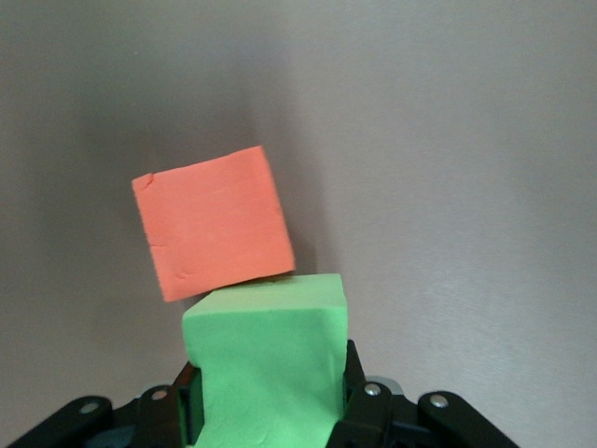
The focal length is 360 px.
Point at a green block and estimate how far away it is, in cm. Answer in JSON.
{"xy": [266, 341], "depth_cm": 12.4}
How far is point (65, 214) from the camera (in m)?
0.238
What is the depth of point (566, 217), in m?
0.204
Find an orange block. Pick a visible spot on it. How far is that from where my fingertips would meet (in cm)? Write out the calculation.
Where the fingertips would meet: pixel (276, 356), depth: about 16.4 cm
Orange block: pixel (215, 224), depth: about 15.9 cm
Forward = object depth - fingertip depth = 15.9 - 16.4 = -0.5 cm
Right of the fingertips: about -2.7 cm
Down from the fingertips: about -6.0 cm
Distance = sqrt(forward^2 + right^2 + down^2) = sqrt((-0.5)^2 + (-2.7)^2 + (-6.0)^2) = 6.6 cm
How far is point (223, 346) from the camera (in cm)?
12.5
